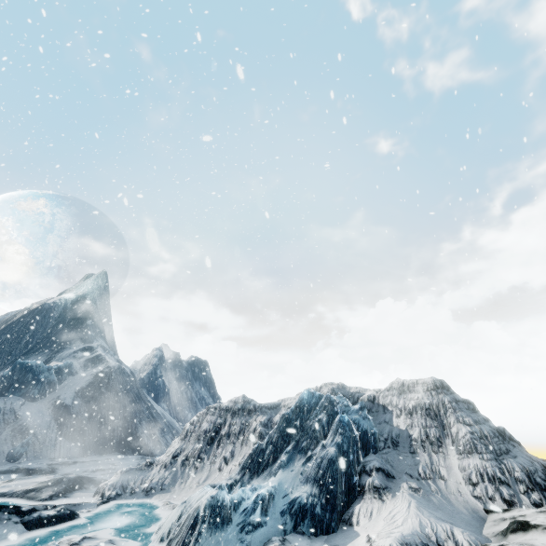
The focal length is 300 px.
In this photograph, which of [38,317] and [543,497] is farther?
[38,317]

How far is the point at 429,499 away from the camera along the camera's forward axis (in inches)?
403

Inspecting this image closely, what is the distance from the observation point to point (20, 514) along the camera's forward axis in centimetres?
1133

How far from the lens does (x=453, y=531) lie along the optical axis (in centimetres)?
832

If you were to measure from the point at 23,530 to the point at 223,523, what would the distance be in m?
7.52

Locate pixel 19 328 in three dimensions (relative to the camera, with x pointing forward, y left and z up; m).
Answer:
(49.27, 41.40, -9.30)

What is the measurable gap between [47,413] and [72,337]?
20.5 m

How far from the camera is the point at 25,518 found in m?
11.1

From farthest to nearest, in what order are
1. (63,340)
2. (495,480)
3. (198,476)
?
(63,340) → (198,476) → (495,480)

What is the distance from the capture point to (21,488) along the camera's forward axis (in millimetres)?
16536

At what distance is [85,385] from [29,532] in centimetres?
3060

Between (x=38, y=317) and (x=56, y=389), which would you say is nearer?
(x=56, y=389)

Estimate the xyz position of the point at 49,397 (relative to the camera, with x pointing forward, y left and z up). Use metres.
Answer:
(34.22, 25.53, -14.42)

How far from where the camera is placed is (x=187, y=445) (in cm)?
1853

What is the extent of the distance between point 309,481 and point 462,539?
535cm

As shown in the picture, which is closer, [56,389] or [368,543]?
[368,543]

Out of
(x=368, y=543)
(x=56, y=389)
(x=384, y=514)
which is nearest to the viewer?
(x=368, y=543)

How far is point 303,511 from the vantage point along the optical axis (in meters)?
10.3

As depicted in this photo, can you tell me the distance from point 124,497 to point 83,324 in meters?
45.0

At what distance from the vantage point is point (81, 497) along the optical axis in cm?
1550

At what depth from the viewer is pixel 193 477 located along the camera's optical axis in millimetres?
16363

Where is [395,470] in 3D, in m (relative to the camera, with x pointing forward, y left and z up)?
(11.84, -5.04, -8.17)

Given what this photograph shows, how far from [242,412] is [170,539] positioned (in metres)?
10.5
